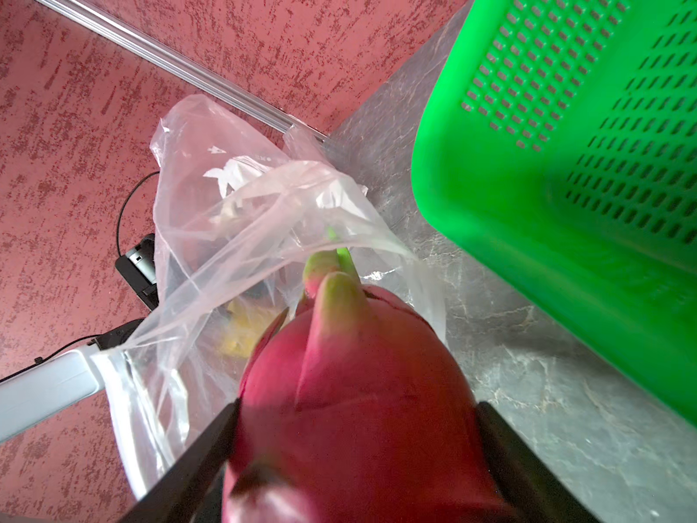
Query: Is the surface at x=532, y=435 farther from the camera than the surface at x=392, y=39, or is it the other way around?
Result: the surface at x=392, y=39
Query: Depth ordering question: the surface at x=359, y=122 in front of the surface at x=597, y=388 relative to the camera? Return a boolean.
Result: false
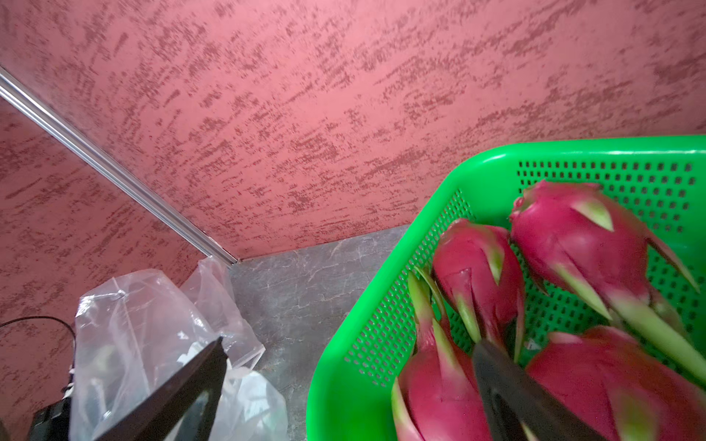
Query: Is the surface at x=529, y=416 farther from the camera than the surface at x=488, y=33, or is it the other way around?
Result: the surface at x=488, y=33
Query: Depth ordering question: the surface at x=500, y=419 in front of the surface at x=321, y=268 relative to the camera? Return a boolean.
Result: true
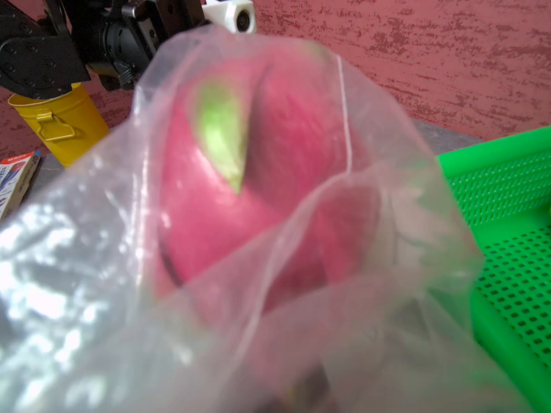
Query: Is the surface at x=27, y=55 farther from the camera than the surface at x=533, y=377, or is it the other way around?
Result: the surface at x=27, y=55
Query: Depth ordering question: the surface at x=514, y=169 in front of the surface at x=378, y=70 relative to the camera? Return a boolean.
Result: true
